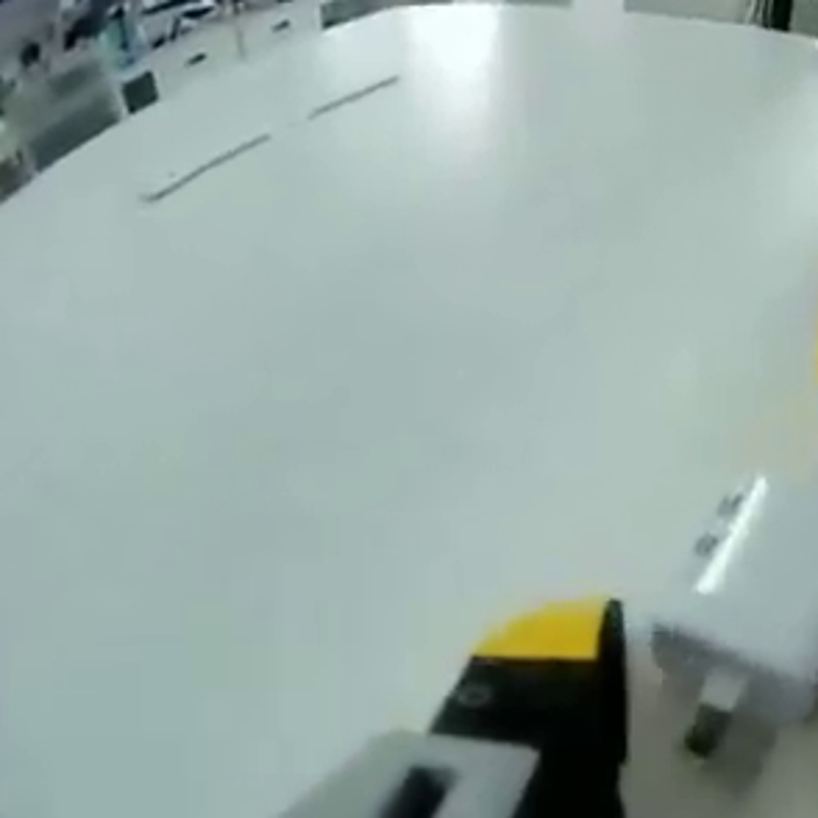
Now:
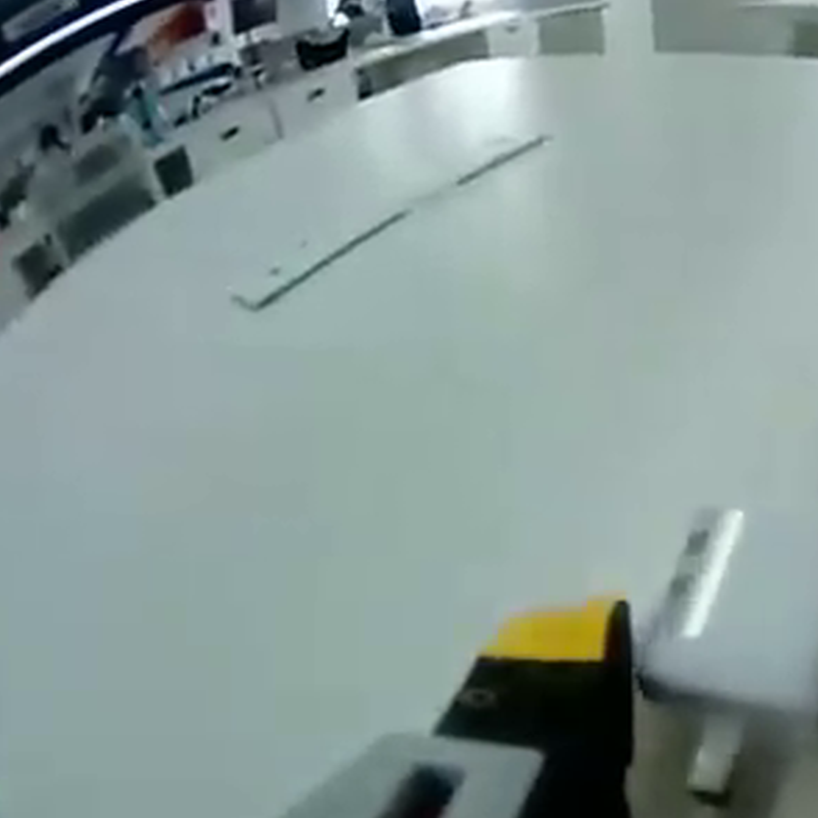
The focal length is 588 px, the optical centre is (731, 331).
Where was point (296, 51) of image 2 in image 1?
out of view
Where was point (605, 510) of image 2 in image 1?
[257, 307]
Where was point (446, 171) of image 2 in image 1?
[316, 102]
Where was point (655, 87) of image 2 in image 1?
[519, 37]
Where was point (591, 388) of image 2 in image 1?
[295, 244]
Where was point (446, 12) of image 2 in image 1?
out of view
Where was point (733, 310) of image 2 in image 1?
[408, 200]
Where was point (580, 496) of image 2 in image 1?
[251, 300]
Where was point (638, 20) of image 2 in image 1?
out of view
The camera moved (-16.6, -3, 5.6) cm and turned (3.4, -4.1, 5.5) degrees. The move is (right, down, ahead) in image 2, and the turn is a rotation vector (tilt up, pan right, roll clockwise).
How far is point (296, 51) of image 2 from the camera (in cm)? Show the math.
Match in image 1: out of view, so can't triangulate
Estimated depth ≈ 221.3 cm
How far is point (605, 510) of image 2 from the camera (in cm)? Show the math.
Match in image 1: (257, 307)
Lens distortion: too large to triangulate
Estimated depth ≈ 16.3 cm
